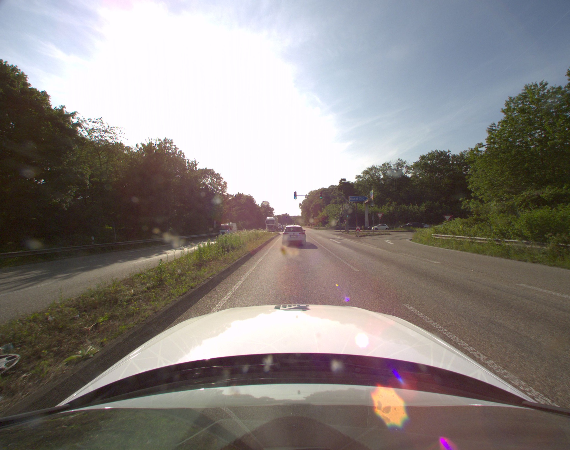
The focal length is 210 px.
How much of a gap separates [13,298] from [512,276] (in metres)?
12.9

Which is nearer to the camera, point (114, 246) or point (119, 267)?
point (119, 267)

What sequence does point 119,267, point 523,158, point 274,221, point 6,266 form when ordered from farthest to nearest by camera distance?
point 274,221, point 523,158, point 6,266, point 119,267

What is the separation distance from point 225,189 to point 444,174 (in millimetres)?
66747

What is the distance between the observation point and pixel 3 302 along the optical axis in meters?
4.58

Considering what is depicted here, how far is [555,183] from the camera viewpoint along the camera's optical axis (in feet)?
41.2

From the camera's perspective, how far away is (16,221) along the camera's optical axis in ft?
58.4

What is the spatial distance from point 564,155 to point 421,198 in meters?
61.8

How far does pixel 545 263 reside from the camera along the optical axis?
26.2ft

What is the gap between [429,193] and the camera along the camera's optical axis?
70.2 metres

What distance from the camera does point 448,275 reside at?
6.35 meters

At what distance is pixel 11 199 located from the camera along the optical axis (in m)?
14.4

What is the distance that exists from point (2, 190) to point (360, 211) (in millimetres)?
58844

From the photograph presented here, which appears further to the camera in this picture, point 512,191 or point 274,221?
point 274,221

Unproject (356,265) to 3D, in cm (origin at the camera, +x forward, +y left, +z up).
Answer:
(782, -249, -152)

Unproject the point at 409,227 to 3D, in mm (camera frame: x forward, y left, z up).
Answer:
(42912, -24175, -800)

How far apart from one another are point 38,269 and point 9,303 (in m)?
7.60

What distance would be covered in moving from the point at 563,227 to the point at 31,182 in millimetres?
28972

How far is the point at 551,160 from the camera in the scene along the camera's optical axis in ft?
41.1

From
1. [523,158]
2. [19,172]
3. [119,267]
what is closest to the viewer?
[119,267]

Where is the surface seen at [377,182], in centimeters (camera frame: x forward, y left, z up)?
(7901, -3272, 1498)

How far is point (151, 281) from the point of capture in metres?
4.97

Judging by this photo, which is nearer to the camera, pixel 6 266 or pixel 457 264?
pixel 457 264
